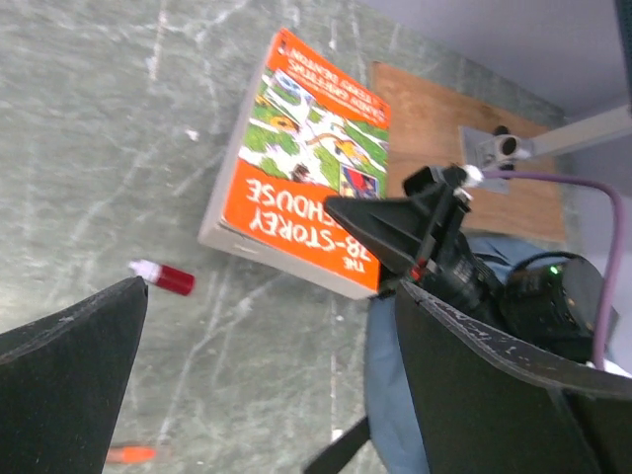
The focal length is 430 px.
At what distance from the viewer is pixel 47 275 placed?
1.099 ft

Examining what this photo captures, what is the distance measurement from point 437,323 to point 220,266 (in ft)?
1.113

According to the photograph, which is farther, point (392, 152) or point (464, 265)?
point (392, 152)

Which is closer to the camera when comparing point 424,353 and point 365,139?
point 424,353

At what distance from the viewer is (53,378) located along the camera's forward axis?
86 mm

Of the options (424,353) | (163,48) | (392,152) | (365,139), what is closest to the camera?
(424,353)

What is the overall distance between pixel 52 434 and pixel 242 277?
349 mm

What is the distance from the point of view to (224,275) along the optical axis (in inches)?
16.69

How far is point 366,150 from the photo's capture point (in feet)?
1.214

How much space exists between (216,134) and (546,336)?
35.4 centimetres

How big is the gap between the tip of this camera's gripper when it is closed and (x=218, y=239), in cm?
14.2

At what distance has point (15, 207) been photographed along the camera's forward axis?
0.330m

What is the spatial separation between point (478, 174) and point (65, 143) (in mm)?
385

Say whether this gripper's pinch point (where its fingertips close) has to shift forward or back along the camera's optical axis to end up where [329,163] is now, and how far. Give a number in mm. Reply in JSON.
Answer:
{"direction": "forward", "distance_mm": 190}

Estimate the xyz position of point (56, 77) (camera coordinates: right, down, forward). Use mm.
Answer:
(-234, -144, 367)

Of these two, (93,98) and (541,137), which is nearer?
(93,98)

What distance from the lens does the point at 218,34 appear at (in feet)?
1.550

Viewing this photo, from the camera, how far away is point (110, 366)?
114 millimetres

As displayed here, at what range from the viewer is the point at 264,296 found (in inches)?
17.51

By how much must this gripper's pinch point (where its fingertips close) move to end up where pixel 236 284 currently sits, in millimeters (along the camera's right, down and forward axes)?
(-65, 30, 281)

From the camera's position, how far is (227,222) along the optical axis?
0.265 metres

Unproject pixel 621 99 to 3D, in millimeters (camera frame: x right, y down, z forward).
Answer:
(597, -270, 871)

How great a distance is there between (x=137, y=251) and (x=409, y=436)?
342 millimetres

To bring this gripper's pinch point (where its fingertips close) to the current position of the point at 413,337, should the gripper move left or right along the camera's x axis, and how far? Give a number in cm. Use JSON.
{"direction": "right", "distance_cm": 4.5}

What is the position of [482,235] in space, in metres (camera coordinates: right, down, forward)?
(0.253, -0.002, 0.668)

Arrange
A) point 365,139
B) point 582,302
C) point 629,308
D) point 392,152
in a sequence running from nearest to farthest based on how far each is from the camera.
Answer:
1. point 582,302
2. point 365,139
3. point 392,152
4. point 629,308

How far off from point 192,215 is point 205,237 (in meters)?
0.142
